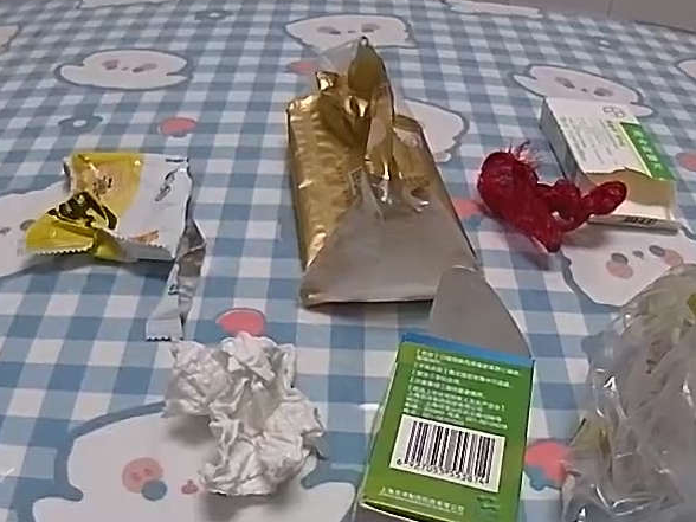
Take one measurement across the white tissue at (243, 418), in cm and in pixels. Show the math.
Actual size ≈ 5.6 cm
Edges: (216, 348), (272, 492)
Size in pixels = sqrt((272 - 216)^2 + (492 - 348)^2) = 155 px
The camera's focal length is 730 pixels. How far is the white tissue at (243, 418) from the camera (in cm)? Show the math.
Depth = focal length * actual size / size in pixels = 730 * 5.6 / 155 = 26.4 cm
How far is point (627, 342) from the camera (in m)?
0.257
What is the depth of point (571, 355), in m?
0.317
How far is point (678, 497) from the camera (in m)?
0.209
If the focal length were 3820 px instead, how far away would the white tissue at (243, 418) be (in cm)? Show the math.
Depth = focal length * actual size / size in pixels = 3820 * 5.6 / 155 = 138.0 cm
